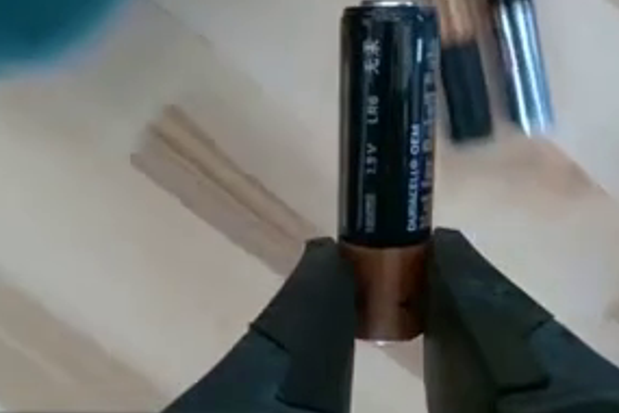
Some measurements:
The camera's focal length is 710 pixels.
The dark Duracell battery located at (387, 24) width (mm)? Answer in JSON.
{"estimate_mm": 13}

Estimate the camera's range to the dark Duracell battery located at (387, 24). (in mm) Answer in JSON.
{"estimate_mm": 96}

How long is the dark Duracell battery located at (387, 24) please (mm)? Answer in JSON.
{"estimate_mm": 46}

